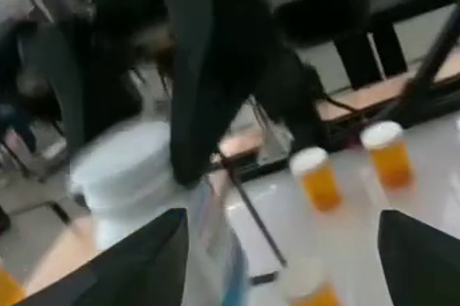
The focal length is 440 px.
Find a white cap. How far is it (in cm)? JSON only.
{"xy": [382, 133], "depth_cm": 50.2}
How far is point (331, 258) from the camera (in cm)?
46.8
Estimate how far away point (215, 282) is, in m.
0.16
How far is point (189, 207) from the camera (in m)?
0.16
